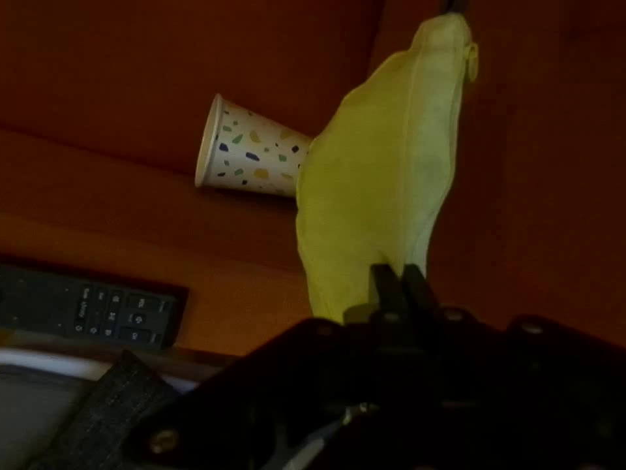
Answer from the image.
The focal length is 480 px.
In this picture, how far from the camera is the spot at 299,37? ~44.9 centimetres
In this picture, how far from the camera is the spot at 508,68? ~29.0 centimetres
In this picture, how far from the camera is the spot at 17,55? ~44.8 centimetres
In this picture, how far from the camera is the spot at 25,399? ~54.8 centimetres
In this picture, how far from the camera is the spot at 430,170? ~17.0 centimetres
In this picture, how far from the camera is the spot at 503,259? ~28.3 centimetres
